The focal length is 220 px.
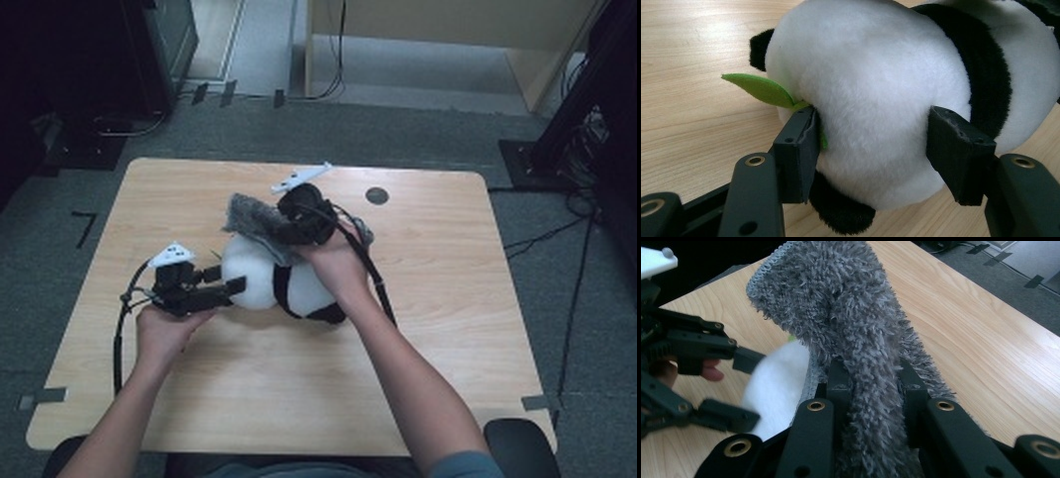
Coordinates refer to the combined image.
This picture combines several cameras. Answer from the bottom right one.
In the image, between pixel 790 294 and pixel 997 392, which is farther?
pixel 997 392

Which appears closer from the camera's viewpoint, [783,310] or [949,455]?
[949,455]

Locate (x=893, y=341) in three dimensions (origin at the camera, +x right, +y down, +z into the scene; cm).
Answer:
(1.7, -0.7, 8.6)

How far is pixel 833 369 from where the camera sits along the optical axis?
3.46 inches

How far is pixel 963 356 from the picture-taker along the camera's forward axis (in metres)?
0.279

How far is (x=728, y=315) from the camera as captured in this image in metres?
0.327

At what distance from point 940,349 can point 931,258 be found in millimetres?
190

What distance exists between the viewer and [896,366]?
0.273 feet

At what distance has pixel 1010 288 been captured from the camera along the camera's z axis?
1196mm

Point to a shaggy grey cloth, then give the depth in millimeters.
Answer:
(849, 330), 87 millimeters

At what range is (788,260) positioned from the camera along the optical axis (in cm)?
10.1

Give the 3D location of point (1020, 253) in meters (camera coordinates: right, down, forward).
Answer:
(1.063, -0.663, 1.334)

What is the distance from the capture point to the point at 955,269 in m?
1.285

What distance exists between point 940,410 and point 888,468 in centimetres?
2.5

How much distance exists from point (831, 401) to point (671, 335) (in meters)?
0.165

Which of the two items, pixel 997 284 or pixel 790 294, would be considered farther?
pixel 997 284

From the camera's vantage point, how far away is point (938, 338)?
0.294 meters

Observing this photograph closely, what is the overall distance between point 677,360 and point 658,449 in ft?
0.435
